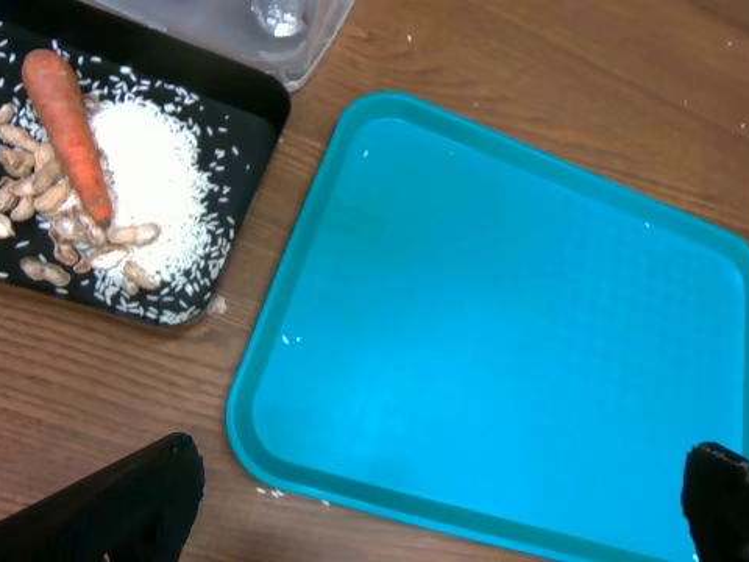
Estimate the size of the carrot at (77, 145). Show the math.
Physical size ~ 11.9 cm
Endpoints: (37, 51), (110, 222)
Size in pixels = sqrt((110 - 37)**2 + (222 - 51)**2) = 186 px
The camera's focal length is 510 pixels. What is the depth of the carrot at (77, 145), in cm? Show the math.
Depth = focal length * physical size / size in pixels = 510 * 11.9 / 186 = 32.6 cm
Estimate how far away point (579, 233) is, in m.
0.43
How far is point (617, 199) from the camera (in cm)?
45.0
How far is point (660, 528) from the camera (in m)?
0.38
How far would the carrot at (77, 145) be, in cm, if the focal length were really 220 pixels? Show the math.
Depth = focal length * physical size / size in pixels = 220 * 11.9 / 186 = 14.1 cm
